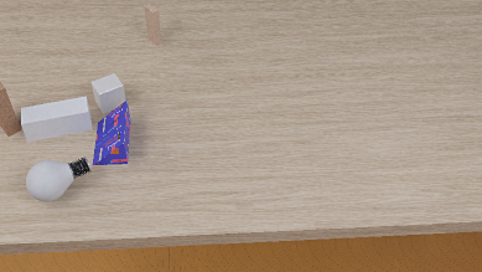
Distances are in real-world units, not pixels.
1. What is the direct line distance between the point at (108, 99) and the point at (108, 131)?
roughly 0.06 m
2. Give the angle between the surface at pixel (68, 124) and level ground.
roughly 90°
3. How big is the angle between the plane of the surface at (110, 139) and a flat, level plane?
roughly 43°
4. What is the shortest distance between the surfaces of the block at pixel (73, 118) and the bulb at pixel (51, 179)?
roughly 0.07 m
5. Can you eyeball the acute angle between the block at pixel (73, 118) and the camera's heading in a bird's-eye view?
roughly 71°
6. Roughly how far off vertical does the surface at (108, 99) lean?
roughly 0°
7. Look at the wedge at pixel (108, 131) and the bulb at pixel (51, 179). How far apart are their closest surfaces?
roughly 0.02 m
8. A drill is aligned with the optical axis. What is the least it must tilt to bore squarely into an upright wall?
roughly 50°
